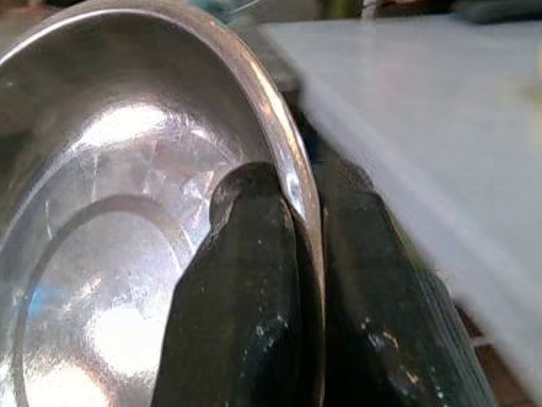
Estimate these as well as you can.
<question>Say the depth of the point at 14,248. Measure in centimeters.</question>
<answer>17.1 centimeters.</answer>
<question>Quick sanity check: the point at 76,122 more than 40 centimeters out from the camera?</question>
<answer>Nope.</answer>
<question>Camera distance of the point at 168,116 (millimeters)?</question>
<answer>143 millimeters.</answer>
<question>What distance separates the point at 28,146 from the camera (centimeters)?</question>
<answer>16.5 centimeters.</answer>
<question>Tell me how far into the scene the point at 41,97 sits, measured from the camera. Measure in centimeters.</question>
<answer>15.4 centimeters.</answer>
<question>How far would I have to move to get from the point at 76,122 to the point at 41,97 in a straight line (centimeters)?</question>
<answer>1.3 centimeters.</answer>
